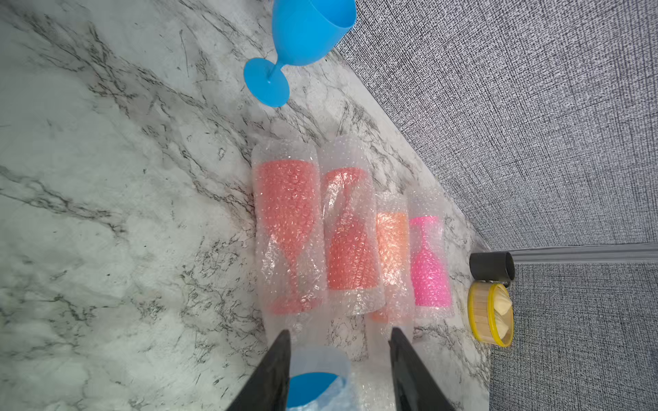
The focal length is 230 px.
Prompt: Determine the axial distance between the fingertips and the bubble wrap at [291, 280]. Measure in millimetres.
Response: The bubble wrap at [291, 280] is 141 millimetres ahead.

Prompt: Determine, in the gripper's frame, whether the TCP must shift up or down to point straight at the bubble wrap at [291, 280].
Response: The gripper should go down.

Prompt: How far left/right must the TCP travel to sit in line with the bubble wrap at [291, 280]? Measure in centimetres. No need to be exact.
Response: It comes to 5 centimetres to the left.

